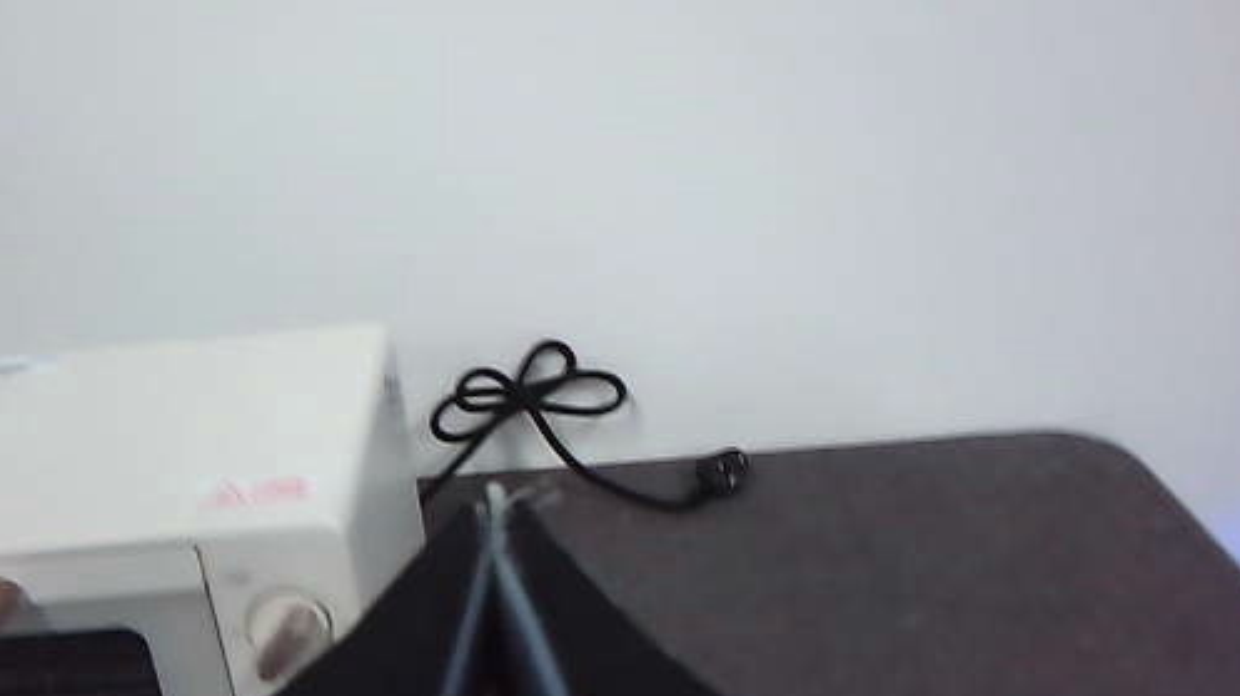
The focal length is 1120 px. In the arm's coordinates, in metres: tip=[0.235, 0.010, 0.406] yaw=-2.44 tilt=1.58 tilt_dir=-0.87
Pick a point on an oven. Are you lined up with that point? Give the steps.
Oven: at (53, 515)
Spot straight below the gripper: below the image
Gap right in the image ≈ -0.202 m
Gap up in the image ≈ 0.320 m
Image right, in the arm's axes = (cos(yaw), sin(yaw)) = (cos(-2.44), sin(-2.44)) = (-0.764, -0.645)
Image up, in the arm's axes = (-sin(yaw), cos(yaw)) = (0.645, -0.764)
Move = gap right * image right + gap up * image up = -0.202 * (-0.764, -0.645) + 0.320 * (0.645, -0.764) = (0.361, -0.114) m
New position = tip + move = (0.235, 0.010) + (0.361, -0.114) = (0.596, -0.104) m
Length of the move = sqrt(0.361^2 + (-0.114)^2) = 0.379 m
Lined up (within 0.02 m)? 0.379 >= 0.02, so no
